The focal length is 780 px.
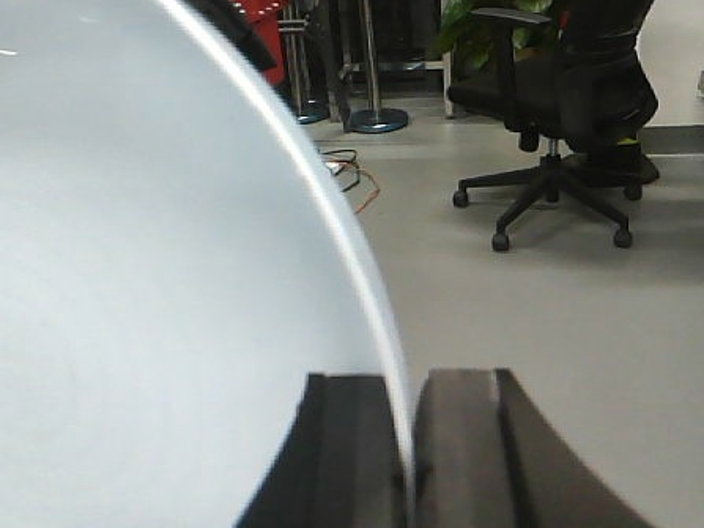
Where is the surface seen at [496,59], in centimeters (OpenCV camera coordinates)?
(42.9, -60.9, 225.0)

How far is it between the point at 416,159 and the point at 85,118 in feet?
10.278

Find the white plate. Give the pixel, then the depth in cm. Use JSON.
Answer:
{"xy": [88, 300], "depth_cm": 16.3}

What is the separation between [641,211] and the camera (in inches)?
102.48

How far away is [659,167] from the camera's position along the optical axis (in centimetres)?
297.7

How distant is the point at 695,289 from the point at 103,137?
2.205m

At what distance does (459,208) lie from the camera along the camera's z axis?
2741mm

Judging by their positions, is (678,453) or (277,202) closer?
(277,202)

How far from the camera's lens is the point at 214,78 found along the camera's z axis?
11.7 centimetres

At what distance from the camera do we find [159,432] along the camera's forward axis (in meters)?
0.163

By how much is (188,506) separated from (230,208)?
6.7cm

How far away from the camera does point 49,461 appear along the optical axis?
0.172 meters

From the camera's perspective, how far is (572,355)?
186.8 cm

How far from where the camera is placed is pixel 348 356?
0.126 m

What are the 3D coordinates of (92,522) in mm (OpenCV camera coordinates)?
(-55, 54, 174)

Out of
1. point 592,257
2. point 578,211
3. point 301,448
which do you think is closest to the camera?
point 301,448

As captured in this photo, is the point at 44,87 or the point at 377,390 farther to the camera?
the point at 44,87

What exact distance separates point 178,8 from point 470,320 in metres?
1.976
